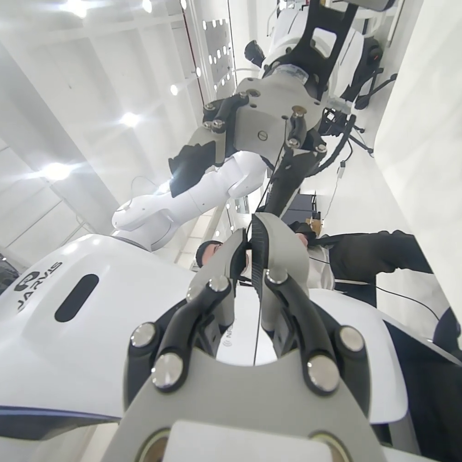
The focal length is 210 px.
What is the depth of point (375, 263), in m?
0.823
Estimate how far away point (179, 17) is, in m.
4.524
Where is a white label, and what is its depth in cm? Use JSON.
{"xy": [202, 453], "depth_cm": 4.6}
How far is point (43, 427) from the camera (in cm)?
27.1
